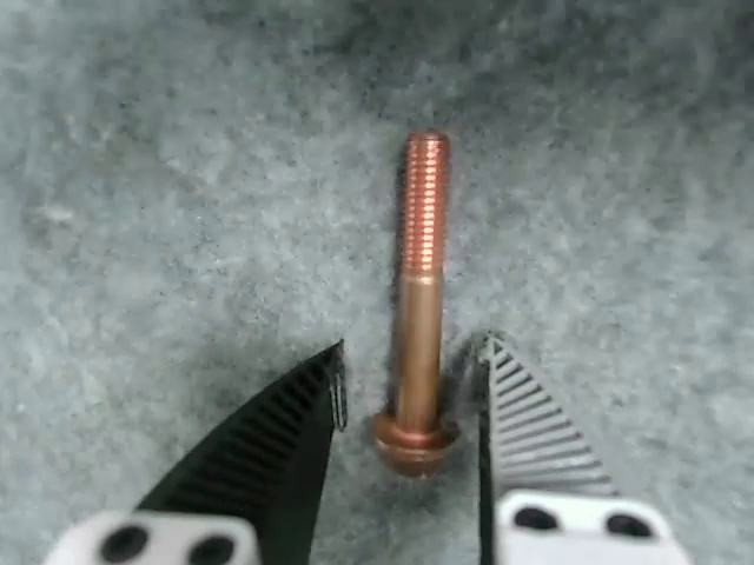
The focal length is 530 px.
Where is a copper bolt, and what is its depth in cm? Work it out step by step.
Position in the image: (412, 436)
Edge pixels: (407, 141), (416, 476)
Span in pixels = sqrt((416 - 407)^2 + (476 - 141)^2) = 335 px
Real span: about 7.9 cm
Depth = focal length * real span / span in pixels = 530 * 7.9 / 335 = 12.5 cm
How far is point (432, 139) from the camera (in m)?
0.114
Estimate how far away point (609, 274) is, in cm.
12.0
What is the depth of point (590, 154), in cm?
11.4
